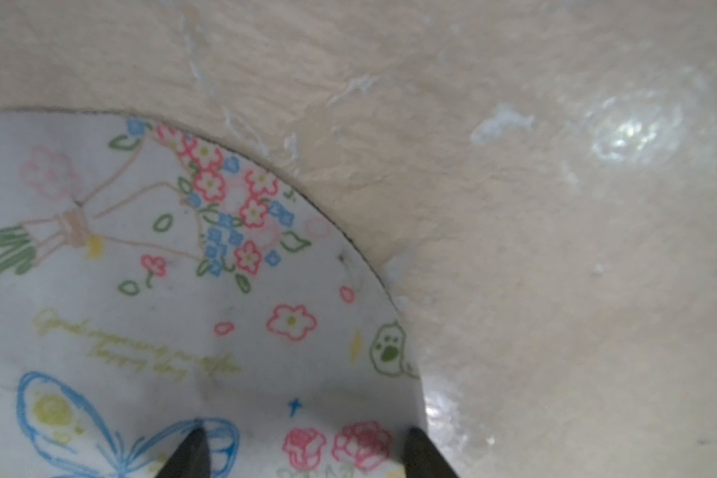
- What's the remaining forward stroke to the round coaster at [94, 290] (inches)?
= 0.2
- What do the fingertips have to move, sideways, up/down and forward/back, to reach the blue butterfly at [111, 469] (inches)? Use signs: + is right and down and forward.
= (-2.1, +0.1, -0.2)
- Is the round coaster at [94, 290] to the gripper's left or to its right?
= left
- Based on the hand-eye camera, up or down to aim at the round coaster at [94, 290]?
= up
